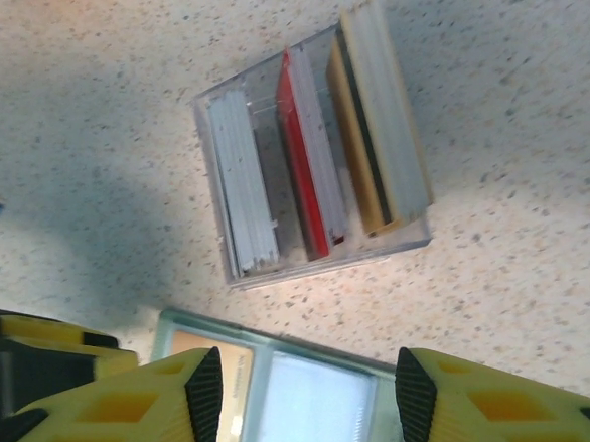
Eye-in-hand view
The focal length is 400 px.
- Point <530, 283> vs point <82, 202>: is the first one nearer the camera?
- yes
- Measure how far point <175, 133> and point <82, 202> are from each other.
- 8.9 cm
- need distance point <202, 440> to point <185, 384>
- 1.7 cm
- Camera-wise, point <440, 38> or point <202, 440>, which is closer?
- point <202, 440>
- Of point <175, 133> and point <185, 384>, which is a longer way from the camera?
- point <175, 133>
